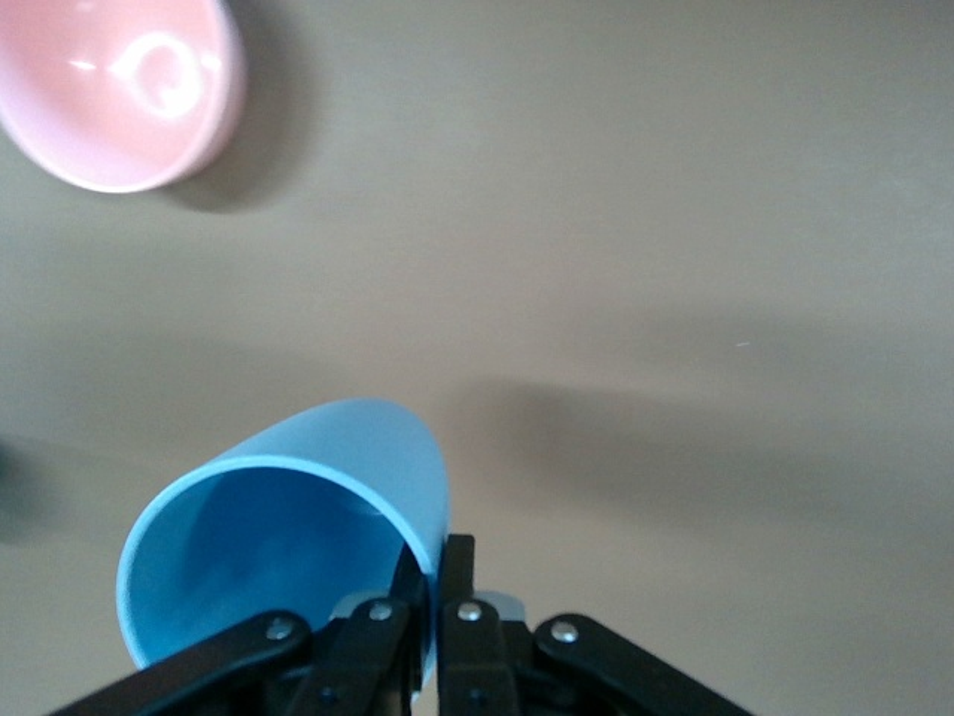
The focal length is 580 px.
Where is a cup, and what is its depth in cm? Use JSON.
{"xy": [300, 521], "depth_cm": 21.4}
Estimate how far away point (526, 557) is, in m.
0.390
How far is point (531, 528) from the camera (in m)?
0.385
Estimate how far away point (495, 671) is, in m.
0.092
